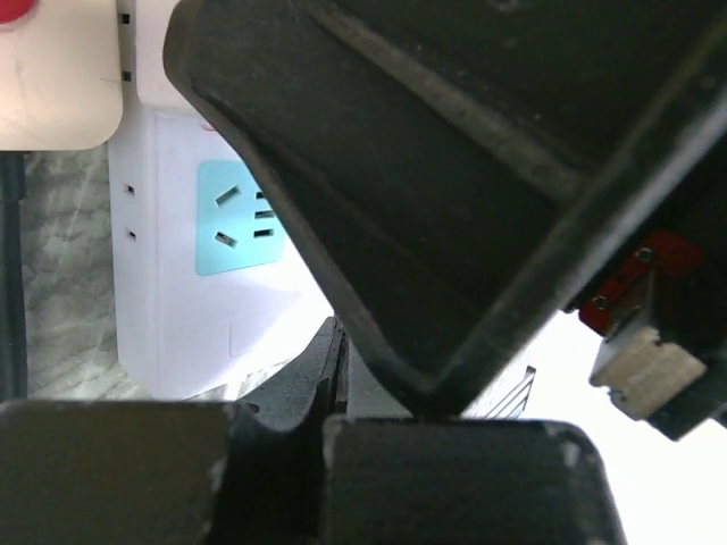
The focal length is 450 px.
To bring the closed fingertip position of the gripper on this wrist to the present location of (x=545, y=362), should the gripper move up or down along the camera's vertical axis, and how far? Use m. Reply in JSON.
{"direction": "down", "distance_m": 0.108}

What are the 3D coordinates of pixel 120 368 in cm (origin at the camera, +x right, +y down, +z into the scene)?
(-8.5, 3.3, 15.5)

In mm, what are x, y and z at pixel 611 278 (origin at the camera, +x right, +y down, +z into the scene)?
(41, 1, 73)

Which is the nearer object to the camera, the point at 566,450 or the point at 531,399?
the point at 566,450

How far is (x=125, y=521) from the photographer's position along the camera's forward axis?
0.028m

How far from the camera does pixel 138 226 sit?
0.119 metres

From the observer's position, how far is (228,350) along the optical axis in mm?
148

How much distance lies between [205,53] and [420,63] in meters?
0.039

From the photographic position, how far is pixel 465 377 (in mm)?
40

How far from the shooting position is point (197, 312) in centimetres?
13.5

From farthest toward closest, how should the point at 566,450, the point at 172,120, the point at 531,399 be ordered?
the point at 531,399 → the point at 172,120 → the point at 566,450

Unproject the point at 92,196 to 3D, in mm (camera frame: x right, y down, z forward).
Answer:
(-79, -23, 130)

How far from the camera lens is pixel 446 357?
0.141 feet

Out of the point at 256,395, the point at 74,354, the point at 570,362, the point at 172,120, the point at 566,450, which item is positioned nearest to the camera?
the point at 566,450

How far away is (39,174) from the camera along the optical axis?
11.8 cm

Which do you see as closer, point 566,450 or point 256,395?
point 566,450

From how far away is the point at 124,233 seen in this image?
12.7 cm

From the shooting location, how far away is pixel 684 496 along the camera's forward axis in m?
0.552

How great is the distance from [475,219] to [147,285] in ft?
0.344

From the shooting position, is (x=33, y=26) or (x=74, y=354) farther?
(x=74, y=354)

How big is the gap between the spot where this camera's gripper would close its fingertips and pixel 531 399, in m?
0.606

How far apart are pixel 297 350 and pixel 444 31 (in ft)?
0.474

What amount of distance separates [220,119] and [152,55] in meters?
0.050

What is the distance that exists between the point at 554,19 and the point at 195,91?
55 mm

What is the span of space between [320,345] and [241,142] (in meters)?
0.063

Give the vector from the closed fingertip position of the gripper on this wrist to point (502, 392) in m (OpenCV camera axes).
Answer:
(0.184, 0.130, 0.411)

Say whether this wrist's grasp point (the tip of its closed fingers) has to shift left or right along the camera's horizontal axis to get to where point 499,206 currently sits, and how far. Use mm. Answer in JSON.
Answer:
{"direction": "right", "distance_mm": 20}
